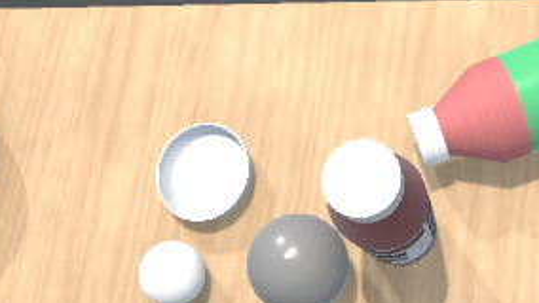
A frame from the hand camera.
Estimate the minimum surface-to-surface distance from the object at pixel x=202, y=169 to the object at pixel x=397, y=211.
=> 7 cm
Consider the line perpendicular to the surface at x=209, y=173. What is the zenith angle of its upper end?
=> 0°
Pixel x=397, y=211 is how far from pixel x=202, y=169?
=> 18 cm
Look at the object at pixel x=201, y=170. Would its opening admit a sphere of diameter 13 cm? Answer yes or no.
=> No
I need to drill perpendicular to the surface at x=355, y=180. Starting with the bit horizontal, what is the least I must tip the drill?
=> 90°
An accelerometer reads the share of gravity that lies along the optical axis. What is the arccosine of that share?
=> 25°
